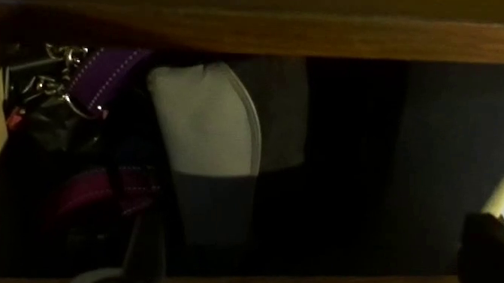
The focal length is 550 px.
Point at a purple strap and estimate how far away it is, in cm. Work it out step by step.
Pixel: (100, 78)
Opposite edges: (89, 57), (123, 85)
Size in pixels = sqrt((123 - 89)**2 + (85 - 57)**2) = 44 px
Physical size ~ 3.0 cm
Distance from the camera = focal length * physical size / size in pixels = 550 * 3.0 / 44 = 37.5 cm
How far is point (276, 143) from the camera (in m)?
0.375
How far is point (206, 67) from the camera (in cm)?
33.7
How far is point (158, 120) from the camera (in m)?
0.355
